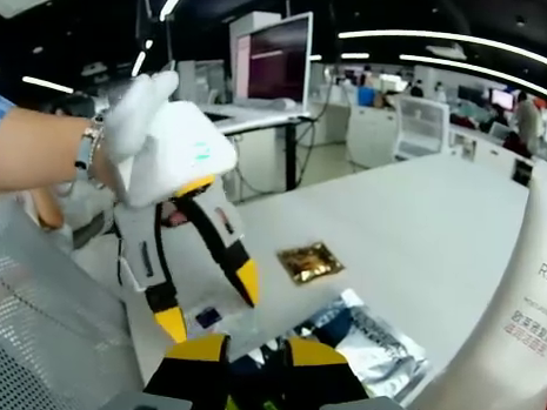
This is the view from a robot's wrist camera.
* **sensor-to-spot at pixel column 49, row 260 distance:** 154 millimetres
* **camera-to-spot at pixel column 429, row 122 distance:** 1555 millimetres
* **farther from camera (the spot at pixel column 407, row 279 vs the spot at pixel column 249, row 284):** the spot at pixel column 407, row 279
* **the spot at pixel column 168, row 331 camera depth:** 165 millimetres
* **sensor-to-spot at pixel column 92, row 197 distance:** 1029 millimetres
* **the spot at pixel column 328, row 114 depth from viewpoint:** 3479 millimetres
